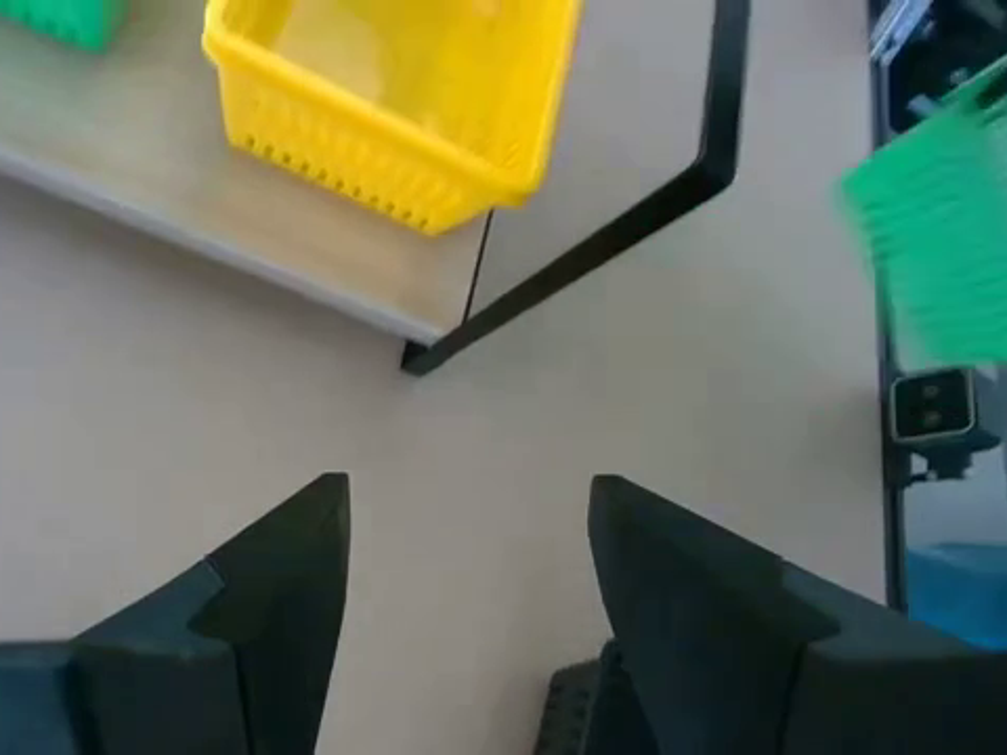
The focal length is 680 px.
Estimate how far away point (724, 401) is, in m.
0.382
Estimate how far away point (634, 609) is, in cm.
8.8
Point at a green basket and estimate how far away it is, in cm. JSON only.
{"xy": [961, 196], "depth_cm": 25.5}
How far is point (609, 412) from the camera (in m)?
0.349
